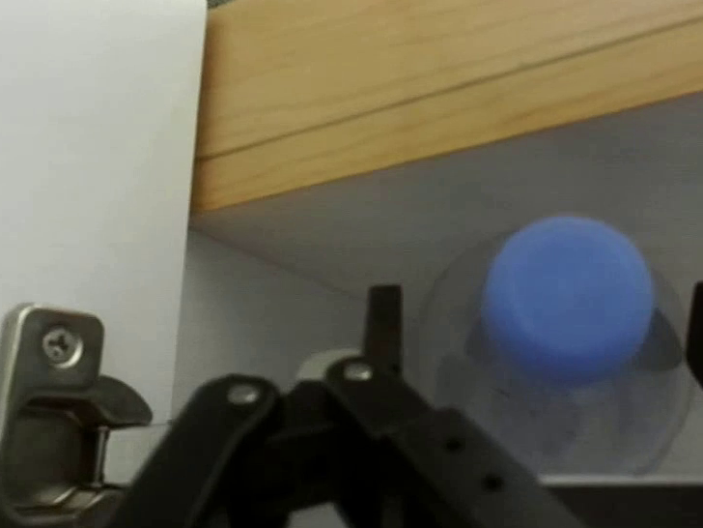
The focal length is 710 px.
Compared with pixel x=605, y=505, is the metal hinge located at x=53, y=429 closer to the camera?
A. Yes
B. No
B. No
How much more depth does pixel x=377, y=150 have than pixel x=22, y=493?
A. 2.3 centimetres
B. 1.1 centimetres
A. 2.3 centimetres
Distance of pixel x=22, y=493 relative to the metal hinge located at x=53, y=429?
A. 2.8 centimetres
B. 1.6 centimetres
B. 1.6 centimetres
pixel x=229, y=249 vs pixel x=351, y=137, which is further away
A. pixel x=229, y=249
B. pixel x=351, y=137
A. pixel x=229, y=249
Which sits further from the lens, pixel x=523, y=100 or pixel x=118, y=147?
A. pixel x=523, y=100
B. pixel x=118, y=147
B. pixel x=118, y=147
Now find how far pixel x=118, y=147 is from pixel x=377, y=150.
A. 6.5 centimetres
B. 23.3 centimetres
C. 12.3 centimetres
A. 6.5 centimetres
